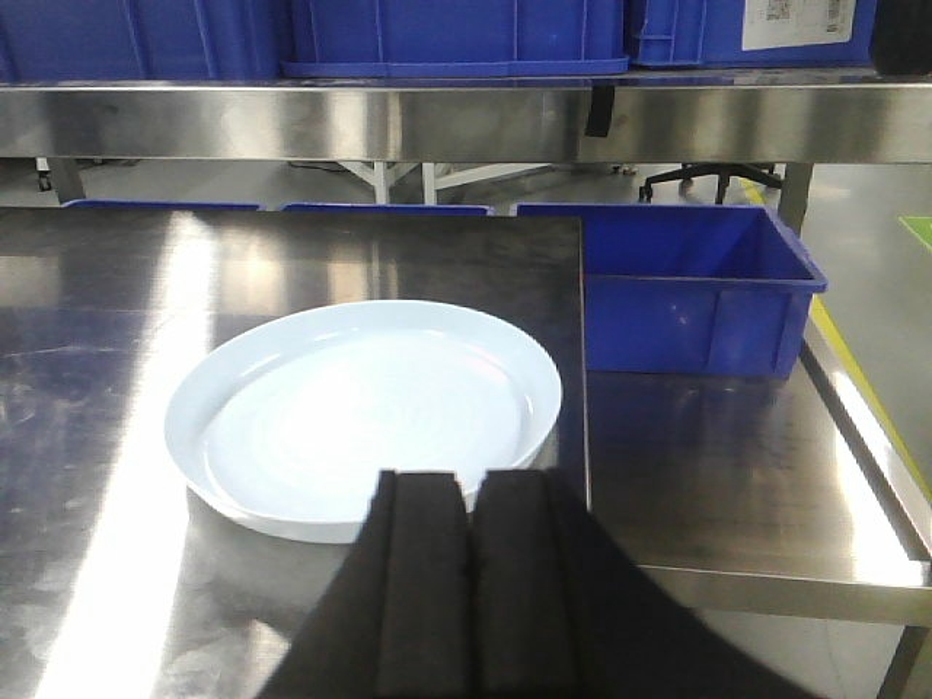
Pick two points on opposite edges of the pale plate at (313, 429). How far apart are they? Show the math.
Actual size ≈ 17.6 cm
Opposite edges: (182, 471), (547, 356)
Apparent size = √((547 - 182)² + (471 - 356)²) = 383 px
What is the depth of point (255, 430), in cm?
34.5
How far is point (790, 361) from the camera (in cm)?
103.7
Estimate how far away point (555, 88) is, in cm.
54.9
